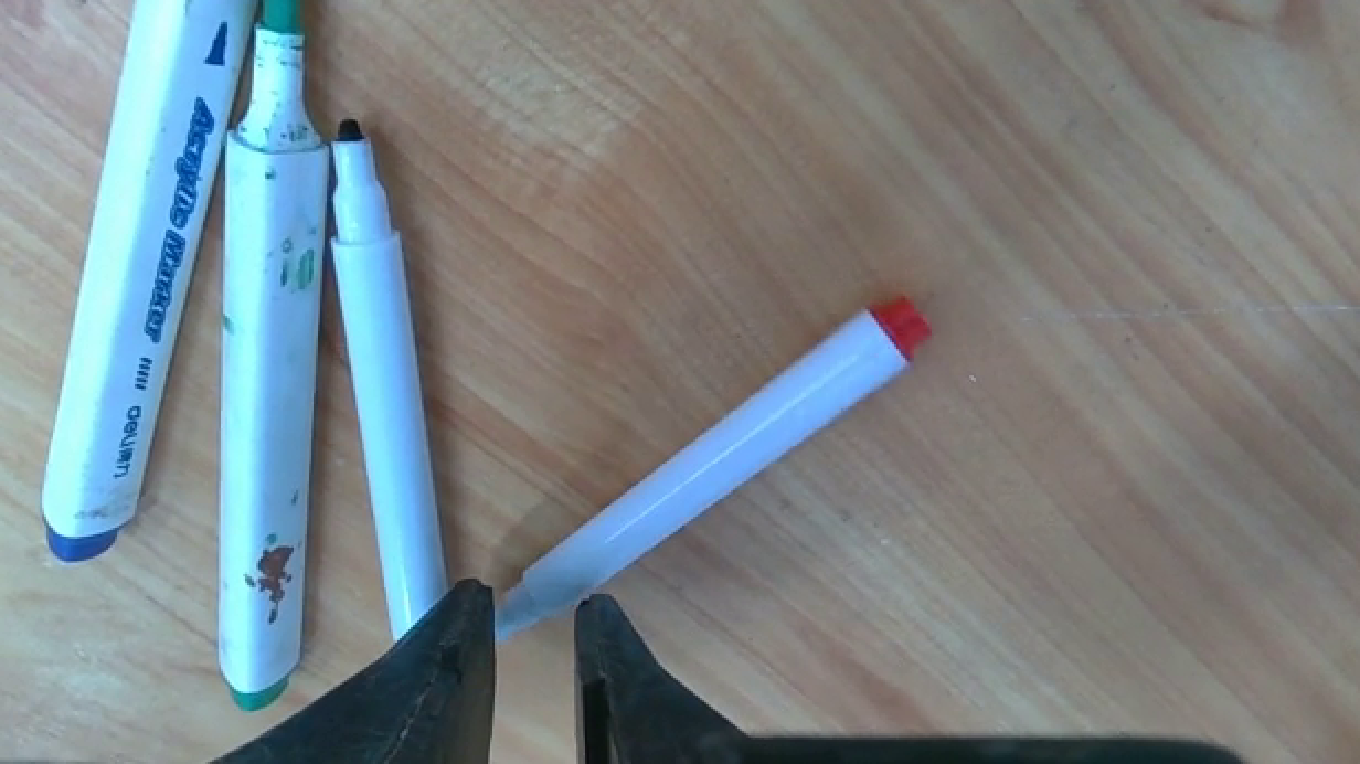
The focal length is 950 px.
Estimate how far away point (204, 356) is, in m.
0.137
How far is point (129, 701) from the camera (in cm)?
17.1
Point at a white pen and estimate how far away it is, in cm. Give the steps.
Position in the image: (277, 151)
Edges: (224, 337), (316, 340)
Size in pixels = √((316 - 224)² + (340 - 337)²) = 92 px
Real size ≈ 1.2 cm
Distance from the camera = focal length · real size / size in pixels = 950 · 1.2 / 92 = 12.4 cm
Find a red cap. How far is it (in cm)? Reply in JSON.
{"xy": [899, 321], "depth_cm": 13.3}
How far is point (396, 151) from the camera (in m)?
0.123
